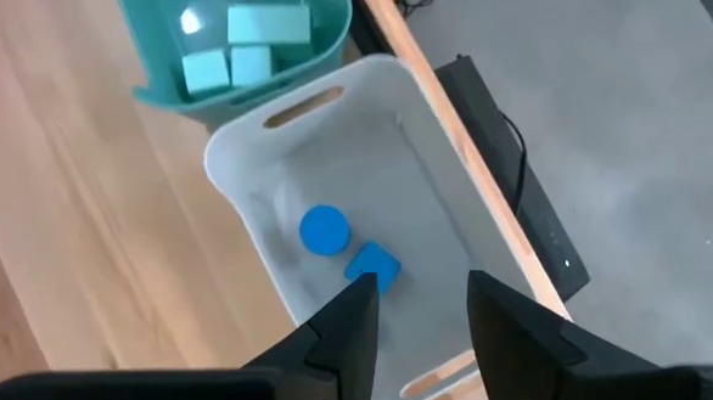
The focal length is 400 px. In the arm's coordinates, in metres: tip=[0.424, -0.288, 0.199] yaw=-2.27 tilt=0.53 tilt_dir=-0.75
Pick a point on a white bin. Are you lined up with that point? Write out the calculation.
White bin: pixel (357, 158)
Going straight down, the gripper lands at: (394, 286)
Error right in the picture ≈ -0.030 m
Error up in the picture ≈ 0.101 m
Picture right, in the arm's axes = (cos(yaw), sin(yaw)) = (cos(-2.27), sin(-2.27)) = (-0.644, -0.765)
Picture up, in the arm's axes = (-sin(yaw), cos(yaw)) = (0.765, -0.644)
Move = error right * picture right + error up * picture up = -0.030 * (-0.644, -0.765) + 0.101 * (0.765, -0.644) = (0.097, -0.042) m
Target = tip + move = (0.424, -0.288) + (0.097, -0.042) = (0.521, -0.330) m
Distance to move = sqrt(0.097^2 + (-0.042)^2) = 0.106 m
Lined up (within 0.02 m)? 0.106 >= 0.02, so no
